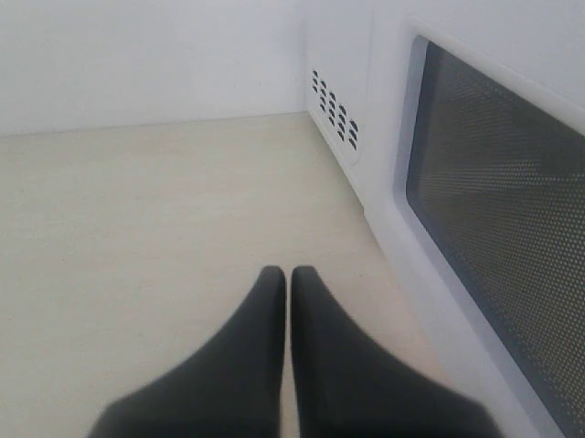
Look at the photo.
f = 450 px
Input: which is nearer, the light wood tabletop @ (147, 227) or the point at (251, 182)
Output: The light wood tabletop @ (147, 227).
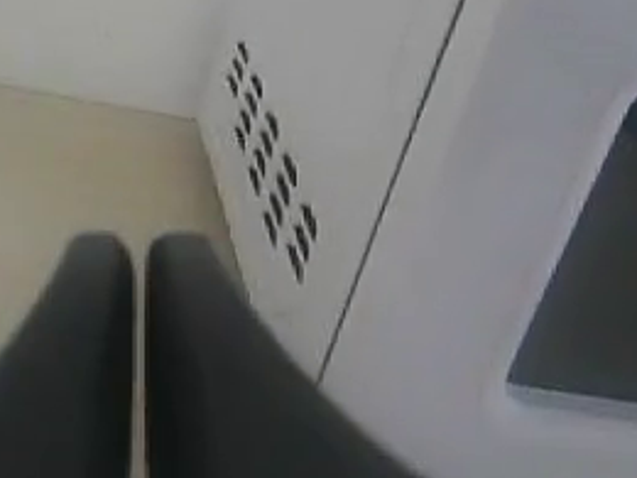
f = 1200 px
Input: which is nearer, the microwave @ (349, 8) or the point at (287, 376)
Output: The point at (287, 376).
